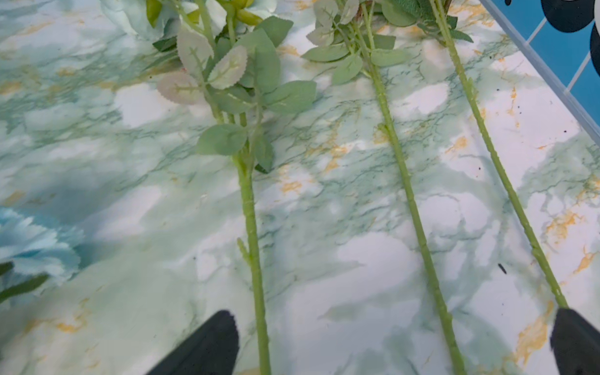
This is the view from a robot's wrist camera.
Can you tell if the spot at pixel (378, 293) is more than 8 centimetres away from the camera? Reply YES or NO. YES
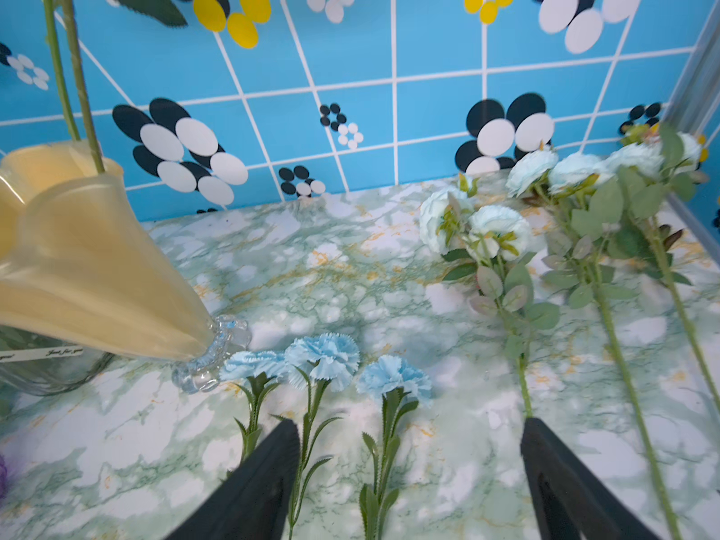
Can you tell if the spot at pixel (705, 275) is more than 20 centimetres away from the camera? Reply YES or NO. YES
